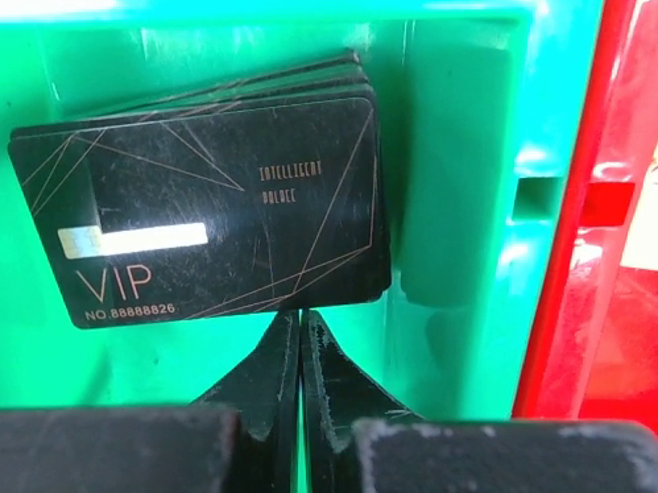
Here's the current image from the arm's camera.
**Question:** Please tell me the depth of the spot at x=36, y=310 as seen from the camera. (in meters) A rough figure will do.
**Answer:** Approximately 0.13 m.

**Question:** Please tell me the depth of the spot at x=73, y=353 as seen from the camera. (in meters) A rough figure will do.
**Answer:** Approximately 0.15 m.

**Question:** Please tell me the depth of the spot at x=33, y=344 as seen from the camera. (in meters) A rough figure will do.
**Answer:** Approximately 0.13 m.

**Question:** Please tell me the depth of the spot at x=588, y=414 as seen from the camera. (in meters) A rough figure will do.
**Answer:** Approximately 0.19 m.

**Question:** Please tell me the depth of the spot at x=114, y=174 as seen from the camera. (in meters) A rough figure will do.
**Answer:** Approximately 0.12 m.

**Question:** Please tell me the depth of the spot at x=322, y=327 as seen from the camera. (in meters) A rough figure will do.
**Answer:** Approximately 0.12 m.

